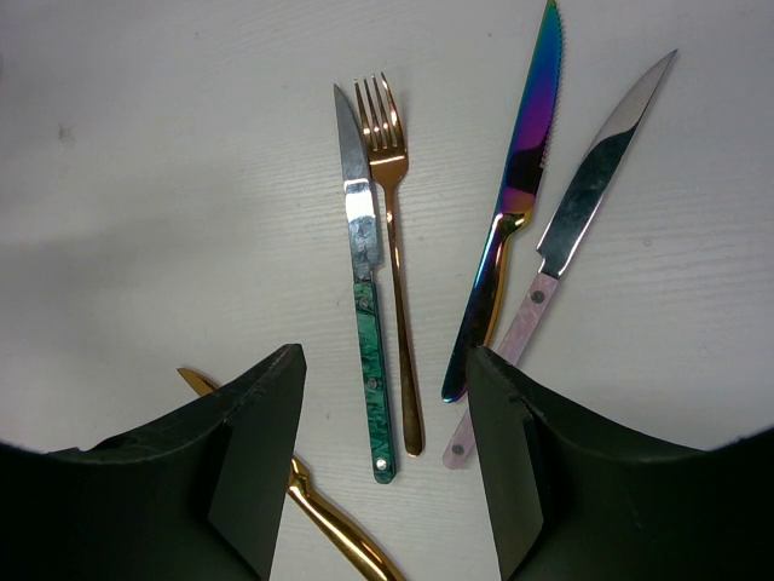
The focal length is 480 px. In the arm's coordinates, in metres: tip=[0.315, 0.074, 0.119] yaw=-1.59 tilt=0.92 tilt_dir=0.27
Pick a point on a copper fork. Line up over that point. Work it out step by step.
Copper fork: pixel (385, 142)
Going straight down, the gripper lands at: (460, 329)
Gap right in the picture ≈ -0.042 m
Gap up in the picture ≈ 0.106 m
Picture right, in the arm's axes = (cos(yaw), sin(yaw)) = (cos(-1.59), sin(-1.59)) = (-0.019, -1.000)
Picture up, in the arm's axes = (-sin(yaw), cos(yaw)) = (1.000, -0.019)
Move = gap right · picture right + gap up · picture up = -0.042 · (-0.019, -1.000) + 0.106 · (1.000, -0.019) = (0.107, 0.040) m
Target = tip + move = (0.315, 0.074) + (0.107, 0.040) = (0.422, 0.114) m
Length of the move = √(0.107² + 0.040²) = 0.114 m
Already lined up (within 0.02 m)? 0.114 ≥ 0.02, so no
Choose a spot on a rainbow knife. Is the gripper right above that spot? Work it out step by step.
Rainbow knife: pixel (527, 150)
Going straight down, the gripper lands at: (460, 329)
Gap right in the picture ≈ 0.036 m
Gap up in the picture ≈ 0.093 m
Picture right, in the arm's axes = (cos(yaw), sin(yaw)) = (cos(-1.59), sin(-1.59)) = (-0.019, -1.000)
Picture up, in the arm's axes = (-sin(yaw), cos(yaw)) = (1.000, -0.019)
Move = gap right · picture right + gap up · picture up = 0.036 · (-0.019, -1.000) + 0.093 · (1.000, -0.019) = (0.092, -0.038) m
Target = tip + move = (0.315, 0.074) + (0.092, -0.038) = (0.407, 0.036) m
Length of the move = √(0.092² + (-0.038)²) = 0.100 m
Lined up (within 0.02 m)? 0.100 ≥ 0.02, so no
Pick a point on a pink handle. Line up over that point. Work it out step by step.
Pink handle: pixel (536, 301)
Going straight down, the gripper lands at: (460, 329)
Gap right in the picture ≈ 0.040 m
Gap up in the picture ≈ 0.015 m
Picture right, in the arm's axes = (cos(yaw), sin(yaw)) = (cos(-1.59), sin(-1.59)) = (-0.019, -1.000)
Picture up, in the arm's axes = (-sin(yaw), cos(yaw)) = (1.000, -0.019)
Move = gap right · picture right + gap up · picture up = 0.040 · (-0.019, -1.000) + 0.015 · (1.000, -0.019) = (0.014, -0.040) m
Target = tip + move = (0.315, 0.074) + (0.014, -0.040) = (0.329, 0.034) m
Length of the move = √(0.014² + (-0.040)²) = 0.042 m
Already lined up (within 0.02 m)? 0.042 ≥ 0.02, so no
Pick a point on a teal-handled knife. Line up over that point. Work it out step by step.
Teal-handled knife: pixel (356, 172)
Going straight down, the gripper lands at: (460, 329)
Gap right in the picture ≈ -0.061 m
Gap up in the picture ≈ 0.091 m
Picture right, in the arm's axes = (cos(yaw), sin(yaw)) = (cos(-1.59), sin(-1.59)) = (-0.019, -1.000)
Picture up, in the arm's axes = (-sin(yaw), cos(yaw)) = (1.000, -0.019)
Move = gap right · picture right + gap up · picture up = -0.061 · (-0.019, -1.000) + 0.091 · (1.000, -0.019) = (0.092, 0.059) m
Target = tip + move = (0.315, 0.074) + (0.092, 0.059) = (0.407, 0.133) m
Length of the move = √(0.092² + 0.059²) = 0.109 m
Already lined up (within 0.02 m)? 0.109 ≥ 0.02, so no
